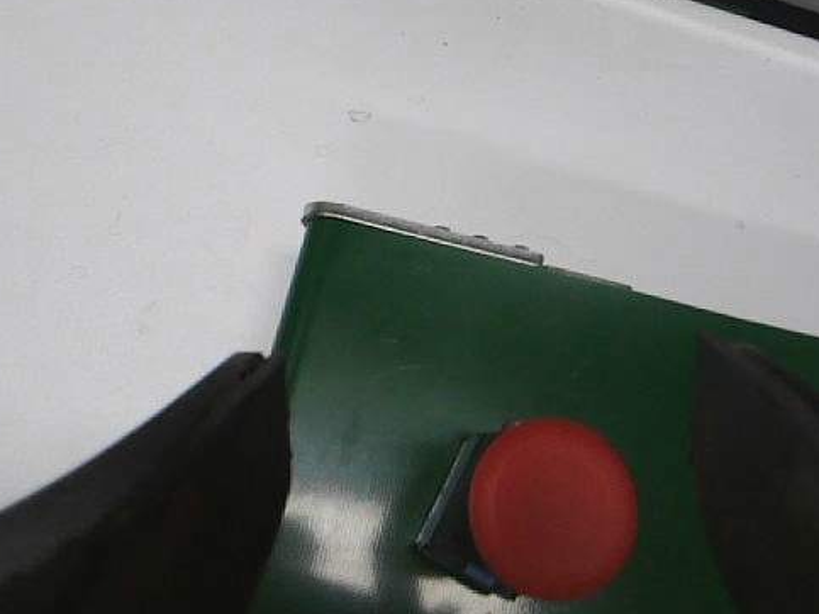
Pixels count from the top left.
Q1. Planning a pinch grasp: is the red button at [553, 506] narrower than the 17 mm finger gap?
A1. Nope.

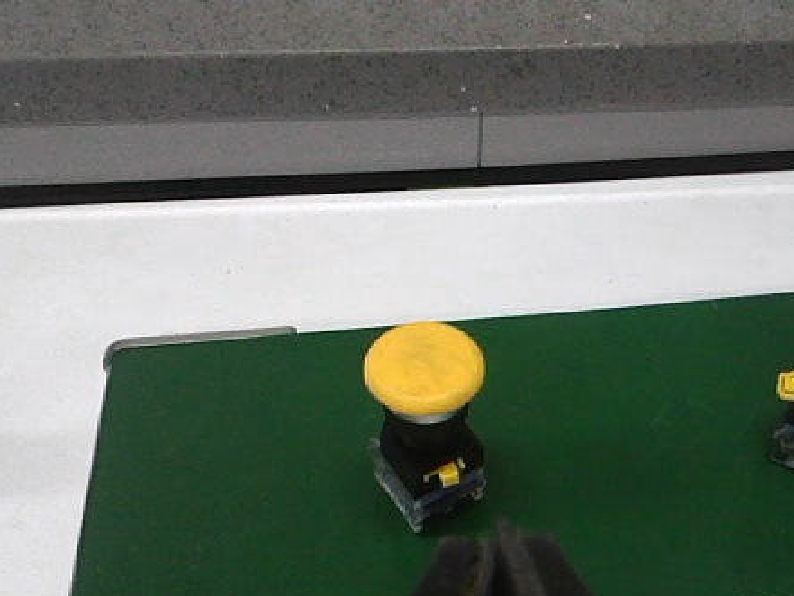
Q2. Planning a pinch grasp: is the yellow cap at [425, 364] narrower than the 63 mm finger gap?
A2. Yep.

